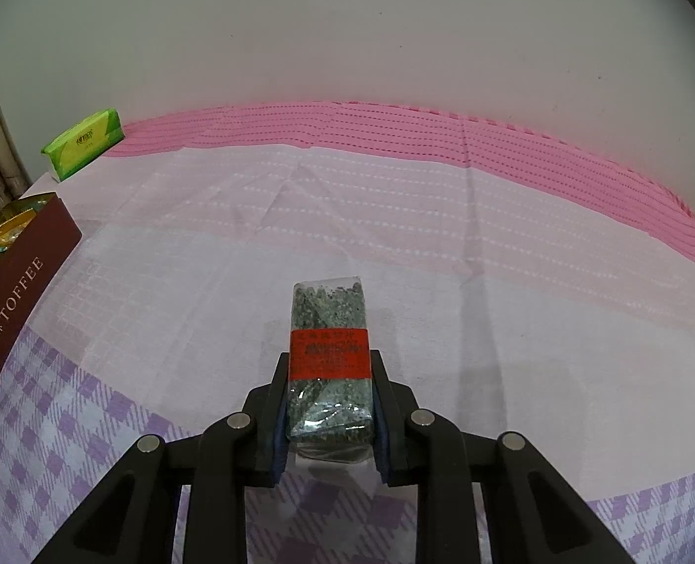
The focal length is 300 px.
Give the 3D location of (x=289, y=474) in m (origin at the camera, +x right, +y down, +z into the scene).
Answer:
(-0.021, 0.073, 0.097)

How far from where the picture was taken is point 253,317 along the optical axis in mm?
144

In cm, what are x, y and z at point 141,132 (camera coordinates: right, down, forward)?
(-31.5, -23.5, 35.0)

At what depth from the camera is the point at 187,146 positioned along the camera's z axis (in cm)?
28.8

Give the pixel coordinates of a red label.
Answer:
(329, 370)

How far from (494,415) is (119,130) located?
57.0 centimetres

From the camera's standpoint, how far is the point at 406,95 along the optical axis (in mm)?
329

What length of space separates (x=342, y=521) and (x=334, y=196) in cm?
19.2

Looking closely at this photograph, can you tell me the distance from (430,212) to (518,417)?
14.0 cm

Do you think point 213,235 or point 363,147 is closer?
point 213,235

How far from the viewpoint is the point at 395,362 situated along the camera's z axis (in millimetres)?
129

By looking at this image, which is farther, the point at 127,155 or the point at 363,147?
the point at 127,155

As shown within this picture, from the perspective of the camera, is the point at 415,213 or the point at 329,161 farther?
the point at 329,161

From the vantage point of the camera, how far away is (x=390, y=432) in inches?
3.00

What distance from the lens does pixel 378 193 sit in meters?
0.21

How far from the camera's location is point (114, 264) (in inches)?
6.59

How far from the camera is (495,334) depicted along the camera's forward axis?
13.6 centimetres

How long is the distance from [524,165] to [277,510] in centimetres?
33.8
